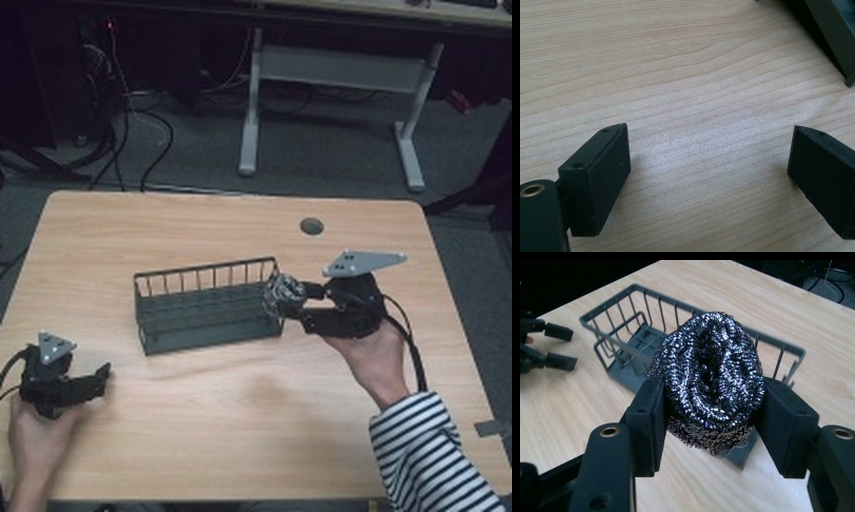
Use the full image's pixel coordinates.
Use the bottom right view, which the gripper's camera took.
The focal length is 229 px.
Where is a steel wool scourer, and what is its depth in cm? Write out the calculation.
Pixel: (710, 383)
Edges: (668, 401), (761, 365)
Size in the image = sqrt((761 - 668)^2 + (401 - 365)^2) = 100 px
True size: about 4.1 cm
Depth = focal length * true size / size in the image = 229 * 4.1 / 100 = 9.4 cm
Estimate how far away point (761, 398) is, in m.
0.09
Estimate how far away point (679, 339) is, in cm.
10.1
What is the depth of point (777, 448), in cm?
8.2
